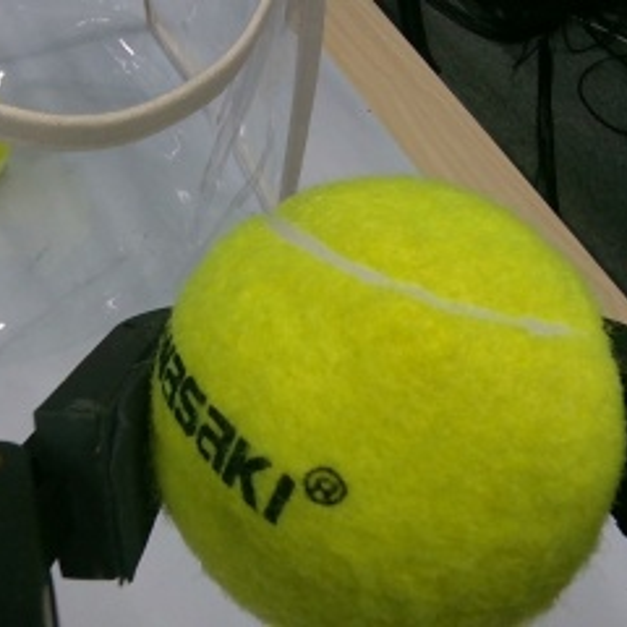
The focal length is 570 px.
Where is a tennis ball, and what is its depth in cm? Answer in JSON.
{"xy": [387, 411], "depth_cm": 6.0}
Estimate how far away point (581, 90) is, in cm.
148.1
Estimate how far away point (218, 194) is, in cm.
37.3
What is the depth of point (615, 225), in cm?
129.9
